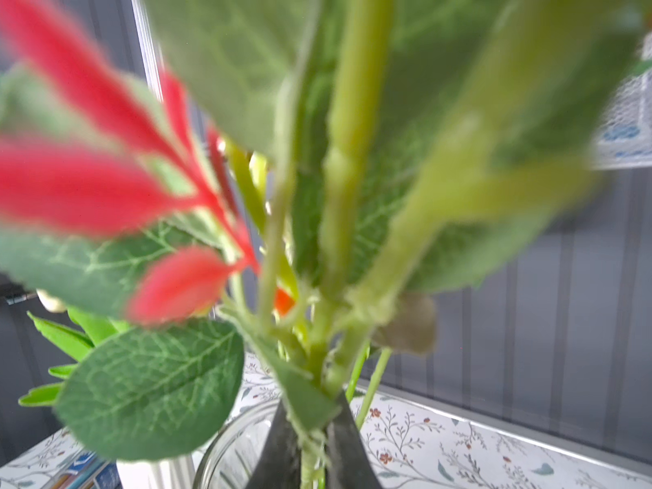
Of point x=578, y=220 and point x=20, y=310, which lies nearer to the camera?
point x=578, y=220
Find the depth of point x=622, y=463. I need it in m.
0.360 m
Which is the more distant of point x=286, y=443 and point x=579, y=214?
point x=579, y=214
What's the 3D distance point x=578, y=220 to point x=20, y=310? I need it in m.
0.861 m
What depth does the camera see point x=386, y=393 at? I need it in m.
0.509 m
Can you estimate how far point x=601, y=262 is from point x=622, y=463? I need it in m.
0.240 m
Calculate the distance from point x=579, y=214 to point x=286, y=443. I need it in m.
0.424 m
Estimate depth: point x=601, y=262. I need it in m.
0.338 m
